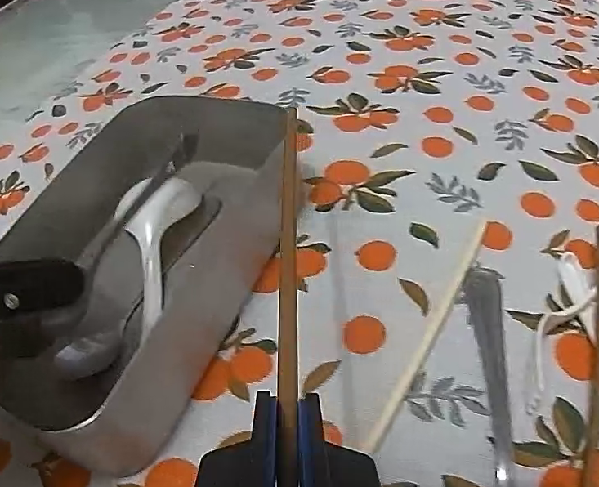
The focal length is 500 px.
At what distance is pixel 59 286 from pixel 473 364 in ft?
0.599

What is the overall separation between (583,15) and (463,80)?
0.251 metres

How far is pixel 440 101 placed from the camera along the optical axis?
1.179 ft

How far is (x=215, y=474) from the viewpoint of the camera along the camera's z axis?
88mm

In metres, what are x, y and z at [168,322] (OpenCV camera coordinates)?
(-0.052, 0.031, 0.193)

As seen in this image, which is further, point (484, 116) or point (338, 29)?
point (338, 29)

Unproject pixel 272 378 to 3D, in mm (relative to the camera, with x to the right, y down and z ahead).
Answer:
(-12, 62, 224)

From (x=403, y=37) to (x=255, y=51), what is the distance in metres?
0.140

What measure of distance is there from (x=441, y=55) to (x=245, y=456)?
40.2 cm

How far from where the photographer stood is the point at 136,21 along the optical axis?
1.924ft

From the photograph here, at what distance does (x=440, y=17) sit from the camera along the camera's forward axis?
18.41 inches

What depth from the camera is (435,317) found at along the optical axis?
9.24 inches

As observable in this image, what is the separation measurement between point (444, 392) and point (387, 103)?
0.758 ft

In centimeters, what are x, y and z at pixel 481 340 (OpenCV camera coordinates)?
(8.6, 4.4, 22.3)

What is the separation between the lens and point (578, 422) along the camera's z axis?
187mm

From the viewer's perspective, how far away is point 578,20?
1.499 feet

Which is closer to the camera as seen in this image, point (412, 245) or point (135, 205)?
point (412, 245)

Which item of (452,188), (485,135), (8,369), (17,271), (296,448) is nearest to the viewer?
(296,448)

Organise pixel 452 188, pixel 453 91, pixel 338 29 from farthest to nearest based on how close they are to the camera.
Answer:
pixel 338 29 > pixel 453 91 > pixel 452 188

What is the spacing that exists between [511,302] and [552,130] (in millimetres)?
162

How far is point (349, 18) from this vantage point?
48.5 cm

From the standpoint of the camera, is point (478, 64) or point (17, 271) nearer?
point (17, 271)

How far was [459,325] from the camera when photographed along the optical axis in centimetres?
23.0
